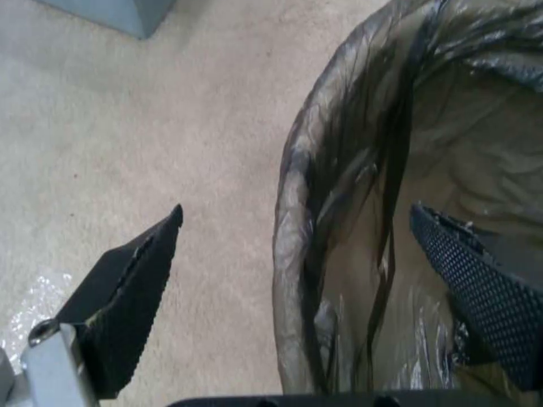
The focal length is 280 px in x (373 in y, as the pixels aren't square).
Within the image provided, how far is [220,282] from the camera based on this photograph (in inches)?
14.50

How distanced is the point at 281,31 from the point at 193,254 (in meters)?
0.366

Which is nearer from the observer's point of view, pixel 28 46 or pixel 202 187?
pixel 202 187

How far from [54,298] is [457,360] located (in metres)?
0.498

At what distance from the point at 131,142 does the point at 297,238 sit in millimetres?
415

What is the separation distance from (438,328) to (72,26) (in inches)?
27.85

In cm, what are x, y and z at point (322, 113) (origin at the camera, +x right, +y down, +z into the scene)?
(2.5, -3.4, 13.4)

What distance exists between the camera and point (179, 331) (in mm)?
348

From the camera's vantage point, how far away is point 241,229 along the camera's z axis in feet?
1.296

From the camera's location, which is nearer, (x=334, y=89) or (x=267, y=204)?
(x=334, y=89)

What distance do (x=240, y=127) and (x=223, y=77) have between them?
9.0cm

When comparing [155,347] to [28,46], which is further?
[28,46]

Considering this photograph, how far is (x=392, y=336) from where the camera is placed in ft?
1.069

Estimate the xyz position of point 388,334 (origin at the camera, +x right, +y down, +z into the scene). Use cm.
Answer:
(13.8, 11.1, 32.7)

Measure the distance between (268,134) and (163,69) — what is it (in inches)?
8.44

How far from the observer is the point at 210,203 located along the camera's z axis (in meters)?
0.412

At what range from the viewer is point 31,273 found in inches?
14.46

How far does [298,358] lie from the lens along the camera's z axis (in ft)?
0.330

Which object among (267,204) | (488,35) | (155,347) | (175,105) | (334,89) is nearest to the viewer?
(334,89)

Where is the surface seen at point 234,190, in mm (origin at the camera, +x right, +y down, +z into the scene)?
(-54, -20, 419)

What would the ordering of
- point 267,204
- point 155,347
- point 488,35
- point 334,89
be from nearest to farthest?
1. point 334,89
2. point 488,35
3. point 155,347
4. point 267,204

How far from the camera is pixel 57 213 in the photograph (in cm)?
39.7

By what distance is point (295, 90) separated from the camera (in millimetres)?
490
